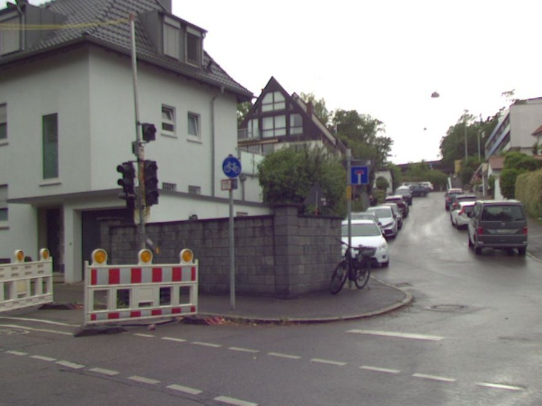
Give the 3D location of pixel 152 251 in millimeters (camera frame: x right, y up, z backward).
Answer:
(-2923, -1159, -15300)

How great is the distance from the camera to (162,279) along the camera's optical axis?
34.9ft

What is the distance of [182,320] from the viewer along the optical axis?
430 inches

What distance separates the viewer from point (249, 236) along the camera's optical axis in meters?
13.4

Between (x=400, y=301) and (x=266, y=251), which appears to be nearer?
(x=400, y=301)

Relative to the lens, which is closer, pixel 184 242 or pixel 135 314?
pixel 135 314

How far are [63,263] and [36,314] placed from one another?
26.2 feet

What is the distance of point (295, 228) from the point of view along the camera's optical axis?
42.4 feet

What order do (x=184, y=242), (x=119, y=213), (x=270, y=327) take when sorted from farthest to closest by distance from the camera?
(x=119, y=213) → (x=184, y=242) → (x=270, y=327)

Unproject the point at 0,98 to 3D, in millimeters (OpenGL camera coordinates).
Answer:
(-9871, 3693, -23106)

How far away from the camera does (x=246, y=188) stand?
90.2 ft

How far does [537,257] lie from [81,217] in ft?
50.7

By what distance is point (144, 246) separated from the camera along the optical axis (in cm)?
1548

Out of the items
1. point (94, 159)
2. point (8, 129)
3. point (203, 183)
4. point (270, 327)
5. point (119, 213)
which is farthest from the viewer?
point (203, 183)

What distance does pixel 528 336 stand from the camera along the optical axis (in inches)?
323

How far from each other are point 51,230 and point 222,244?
1013cm

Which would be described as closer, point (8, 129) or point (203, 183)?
point (8, 129)

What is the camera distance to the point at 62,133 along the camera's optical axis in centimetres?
2113

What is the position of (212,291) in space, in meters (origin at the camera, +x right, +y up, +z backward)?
(-1.33, -1.97, -14.01)

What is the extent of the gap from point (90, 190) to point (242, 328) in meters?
11.8

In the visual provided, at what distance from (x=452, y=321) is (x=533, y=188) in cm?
2909

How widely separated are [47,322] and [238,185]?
53.1 ft

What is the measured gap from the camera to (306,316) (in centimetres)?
1044
